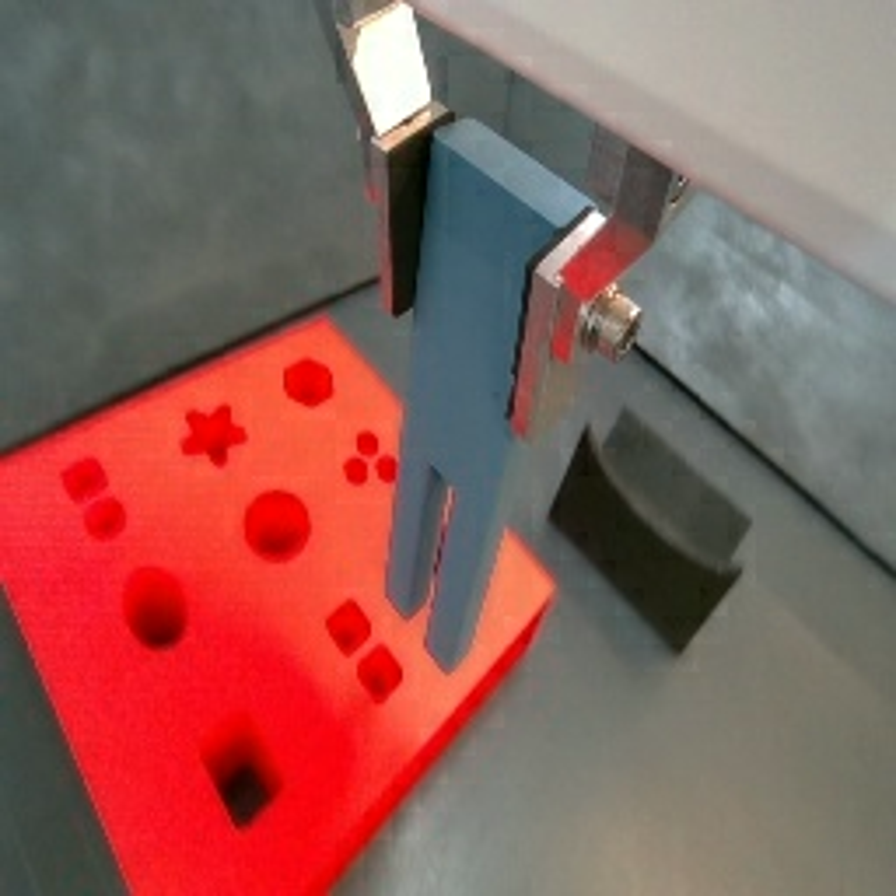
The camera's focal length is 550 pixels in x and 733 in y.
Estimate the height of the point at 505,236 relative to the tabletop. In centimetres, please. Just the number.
24.2
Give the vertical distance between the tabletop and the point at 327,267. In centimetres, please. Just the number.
2.0
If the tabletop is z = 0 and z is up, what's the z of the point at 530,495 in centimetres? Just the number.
0.0
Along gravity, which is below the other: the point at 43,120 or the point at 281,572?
point at 281,572
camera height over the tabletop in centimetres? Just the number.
29.9
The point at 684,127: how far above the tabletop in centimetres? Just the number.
28.0
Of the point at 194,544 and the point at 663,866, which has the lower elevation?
point at 663,866
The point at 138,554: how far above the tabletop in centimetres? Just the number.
4.8
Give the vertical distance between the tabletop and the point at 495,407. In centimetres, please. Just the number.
20.8
